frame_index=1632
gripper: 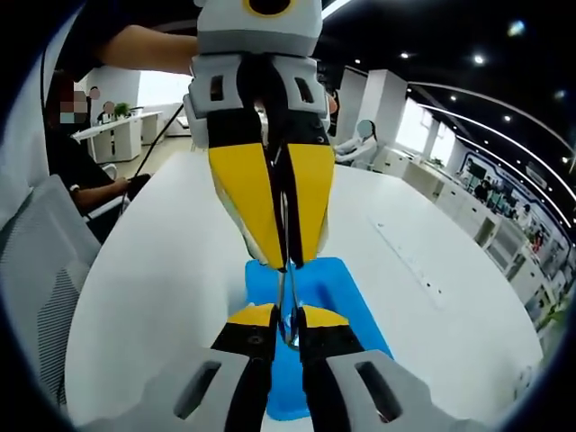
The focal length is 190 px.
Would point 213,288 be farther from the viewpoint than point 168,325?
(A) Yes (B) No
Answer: A
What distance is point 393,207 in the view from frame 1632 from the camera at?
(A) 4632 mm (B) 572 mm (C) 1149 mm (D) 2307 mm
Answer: B
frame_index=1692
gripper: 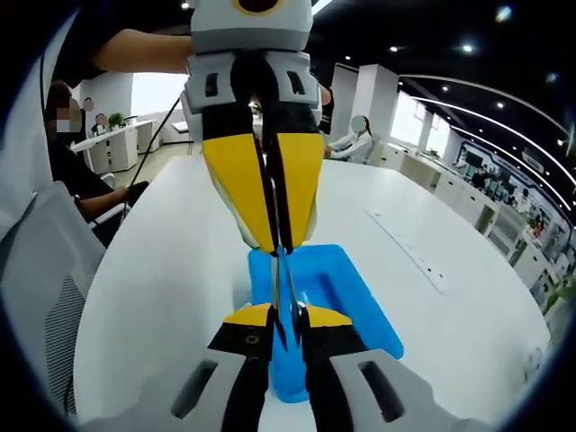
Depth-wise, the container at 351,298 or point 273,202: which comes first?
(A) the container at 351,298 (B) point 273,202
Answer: B
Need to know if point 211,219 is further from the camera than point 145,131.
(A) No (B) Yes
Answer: A
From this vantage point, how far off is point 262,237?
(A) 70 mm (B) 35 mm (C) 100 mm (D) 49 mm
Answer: A
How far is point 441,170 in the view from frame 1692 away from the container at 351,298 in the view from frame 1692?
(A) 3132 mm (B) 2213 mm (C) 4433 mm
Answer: A
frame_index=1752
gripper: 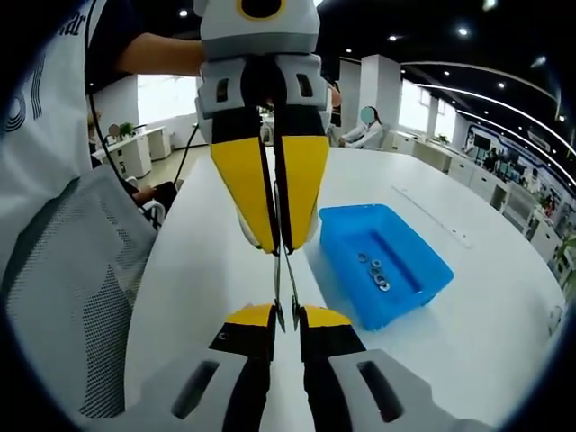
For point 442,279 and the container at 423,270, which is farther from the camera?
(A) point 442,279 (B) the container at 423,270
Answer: B
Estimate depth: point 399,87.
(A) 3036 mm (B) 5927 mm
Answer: A
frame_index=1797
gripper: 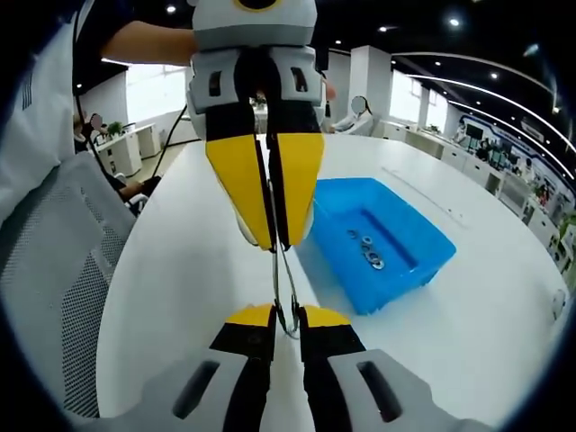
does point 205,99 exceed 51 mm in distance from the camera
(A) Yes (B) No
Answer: A
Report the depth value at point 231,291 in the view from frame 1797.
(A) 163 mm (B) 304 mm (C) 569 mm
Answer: A
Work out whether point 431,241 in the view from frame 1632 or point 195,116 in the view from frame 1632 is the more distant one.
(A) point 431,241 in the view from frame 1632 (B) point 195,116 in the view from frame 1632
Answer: A
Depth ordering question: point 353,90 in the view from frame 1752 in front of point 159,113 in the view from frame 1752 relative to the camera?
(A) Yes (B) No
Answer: B
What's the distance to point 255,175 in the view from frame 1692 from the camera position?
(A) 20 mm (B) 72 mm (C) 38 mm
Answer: B
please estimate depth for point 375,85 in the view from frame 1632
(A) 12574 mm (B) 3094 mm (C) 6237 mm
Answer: B
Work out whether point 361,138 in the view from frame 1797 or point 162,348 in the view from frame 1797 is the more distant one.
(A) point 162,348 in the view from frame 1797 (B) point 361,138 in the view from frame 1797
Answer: B
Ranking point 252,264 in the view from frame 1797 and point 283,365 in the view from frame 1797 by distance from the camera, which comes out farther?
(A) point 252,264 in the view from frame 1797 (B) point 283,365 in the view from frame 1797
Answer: A
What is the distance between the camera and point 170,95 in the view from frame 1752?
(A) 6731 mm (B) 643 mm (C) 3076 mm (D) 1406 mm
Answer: C
